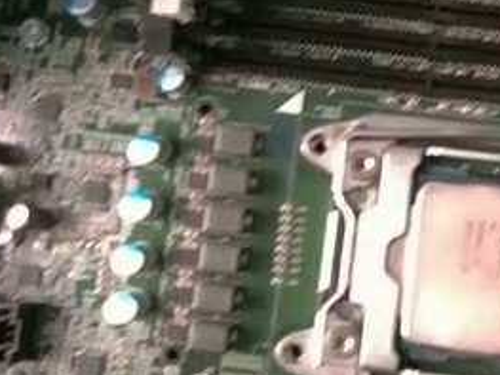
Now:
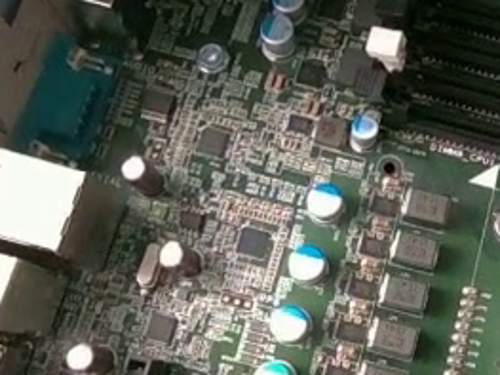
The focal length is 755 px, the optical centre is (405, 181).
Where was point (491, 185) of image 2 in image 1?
[297, 111]
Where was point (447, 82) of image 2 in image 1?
[247, 24]
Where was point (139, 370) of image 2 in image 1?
[9, 315]
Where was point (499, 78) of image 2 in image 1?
[294, 11]
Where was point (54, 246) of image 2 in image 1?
out of view
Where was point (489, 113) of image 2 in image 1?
[290, 44]
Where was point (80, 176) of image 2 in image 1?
out of view
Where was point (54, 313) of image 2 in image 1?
out of view
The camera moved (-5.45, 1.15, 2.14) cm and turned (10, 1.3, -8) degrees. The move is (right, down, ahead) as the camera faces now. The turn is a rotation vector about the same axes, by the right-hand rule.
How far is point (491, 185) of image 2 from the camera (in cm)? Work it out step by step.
In image 1: (297, 111)
Lens distortion: small
Corrected for the turn = (297, 111) rotated by (-10, -1.3, 8) degrees = (281, 227)
Disparity in x = 281 - 491 = -210 px
Pixels from centre = 281 - 405 = -124 px
Depth = (focal length * move right - pixels from centre * move ahead) / disparity = (755 * (-5.45) - (-124) * 2.14) / (-210) = (-4114.75 - (-265.36)) / (-210) = -3849.39 / (-210) = 18.3 cm
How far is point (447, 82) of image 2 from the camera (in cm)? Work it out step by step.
In image 1: (247, 24)
Lens distortion: small
Corrected for the turn = (247, 24) rotated by (-10, -1.3, 8) degrees = (247, 136)
Disparity in x = 247 - 447 = -200 px
Pixels from centre = 247 - 405 = -158 px
Depth = (focal length * move right - pixels from centre * move ahead) / disparity = (755 * (-5.45) - (-158) * 2.14) / (-200) = (-4114.75 - (-338.12)) / (-200) = -3776.63 / (-200) = 18.9 cm
